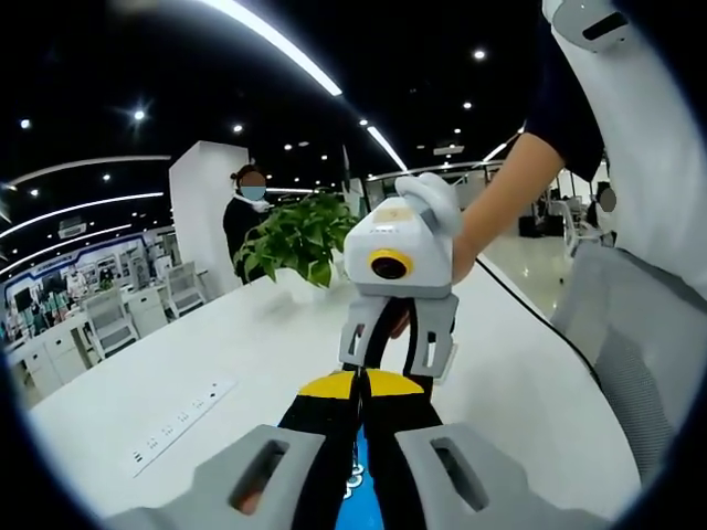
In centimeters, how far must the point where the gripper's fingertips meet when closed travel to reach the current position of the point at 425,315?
7.1

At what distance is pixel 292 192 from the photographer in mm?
4924

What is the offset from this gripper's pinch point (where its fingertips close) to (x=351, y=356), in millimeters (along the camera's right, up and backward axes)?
(-9, -10, -53)

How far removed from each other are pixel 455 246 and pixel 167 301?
2.844 meters

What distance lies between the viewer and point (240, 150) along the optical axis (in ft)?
9.937

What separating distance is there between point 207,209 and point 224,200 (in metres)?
0.341

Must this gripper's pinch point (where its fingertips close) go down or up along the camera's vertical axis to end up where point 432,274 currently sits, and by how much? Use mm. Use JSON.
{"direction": "up", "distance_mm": 53}

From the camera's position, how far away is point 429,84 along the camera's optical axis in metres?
2.640

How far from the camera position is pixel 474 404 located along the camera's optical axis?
0.733 ft

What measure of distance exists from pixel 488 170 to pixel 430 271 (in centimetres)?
629.3

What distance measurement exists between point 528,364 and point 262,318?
0.661m

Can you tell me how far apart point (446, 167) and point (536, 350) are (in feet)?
19.359

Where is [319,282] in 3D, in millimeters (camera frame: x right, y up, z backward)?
(-106, -45, -632)

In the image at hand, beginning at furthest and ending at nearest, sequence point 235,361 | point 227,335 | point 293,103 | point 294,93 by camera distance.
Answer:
point 293,103
point 294,93
point 227,335
point 235,361

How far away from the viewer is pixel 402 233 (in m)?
0.135

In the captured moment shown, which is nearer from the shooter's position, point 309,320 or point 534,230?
point 309,320

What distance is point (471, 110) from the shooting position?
3413mm

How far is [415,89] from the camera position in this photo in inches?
110.26

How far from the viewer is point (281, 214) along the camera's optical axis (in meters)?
0.689

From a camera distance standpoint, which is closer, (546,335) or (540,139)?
(540,139)

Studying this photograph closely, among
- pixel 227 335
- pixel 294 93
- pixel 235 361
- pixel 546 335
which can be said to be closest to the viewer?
pixel 546 335

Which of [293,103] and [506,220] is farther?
[293,103]

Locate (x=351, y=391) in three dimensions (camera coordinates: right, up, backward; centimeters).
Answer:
(-0.3, -5.5, -9.1)

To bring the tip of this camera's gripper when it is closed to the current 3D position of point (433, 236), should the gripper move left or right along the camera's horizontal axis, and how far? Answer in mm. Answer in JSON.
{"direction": "right", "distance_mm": 43}

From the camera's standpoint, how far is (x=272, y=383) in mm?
335

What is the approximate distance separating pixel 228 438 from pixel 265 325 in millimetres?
396

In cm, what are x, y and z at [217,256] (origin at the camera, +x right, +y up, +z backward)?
(-176.3, 11.2, -252.9)
